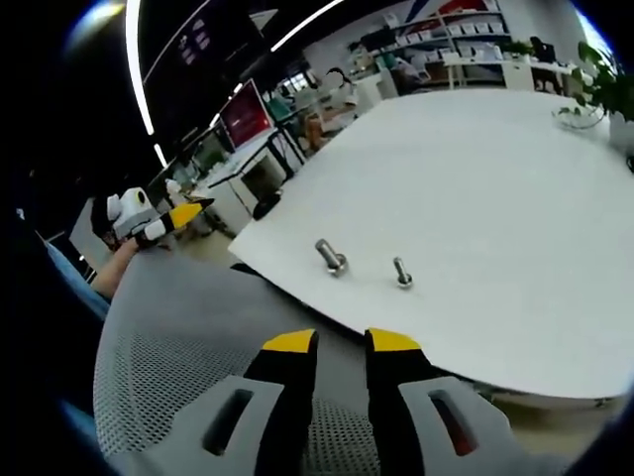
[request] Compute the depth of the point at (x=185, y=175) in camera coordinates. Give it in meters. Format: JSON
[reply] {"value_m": 4.04}
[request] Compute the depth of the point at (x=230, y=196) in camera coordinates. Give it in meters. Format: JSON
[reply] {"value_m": 2.18}
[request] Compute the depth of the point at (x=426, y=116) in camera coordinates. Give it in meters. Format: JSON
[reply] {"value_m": 0.63}
